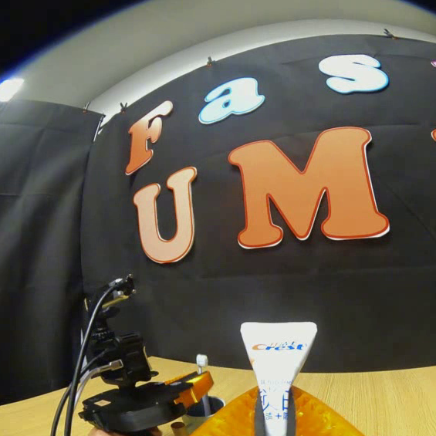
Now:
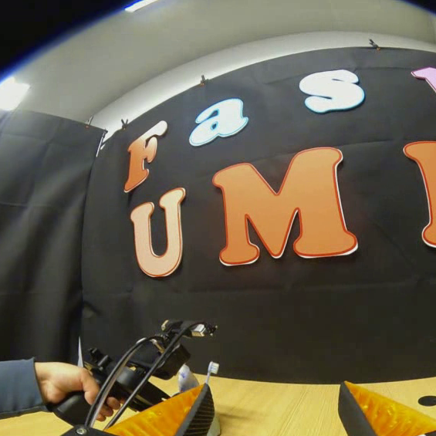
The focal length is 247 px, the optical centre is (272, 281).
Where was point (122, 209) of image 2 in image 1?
[124, 193]
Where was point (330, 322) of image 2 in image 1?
[359, 308]
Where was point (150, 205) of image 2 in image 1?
[156, 187]
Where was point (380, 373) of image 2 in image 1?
[406, 360]
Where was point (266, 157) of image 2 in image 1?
[288, 134]
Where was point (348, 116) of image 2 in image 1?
[372, 99]
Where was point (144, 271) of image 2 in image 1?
[150, 257]
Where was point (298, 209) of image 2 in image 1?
[326, 188]
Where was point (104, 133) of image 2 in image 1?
[102, 117]
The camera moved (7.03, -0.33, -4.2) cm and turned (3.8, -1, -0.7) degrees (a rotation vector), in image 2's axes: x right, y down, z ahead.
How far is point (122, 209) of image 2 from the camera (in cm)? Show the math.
In image 1: (124, 193)
Lens distortion: too large to triangulate
Depth by eye ≈ 87.2 cm
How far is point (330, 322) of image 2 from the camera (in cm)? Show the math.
In image 1: (359, 308)
Lens distortion: too large to triangulate
Depth by eye ≈ 59.2 cm
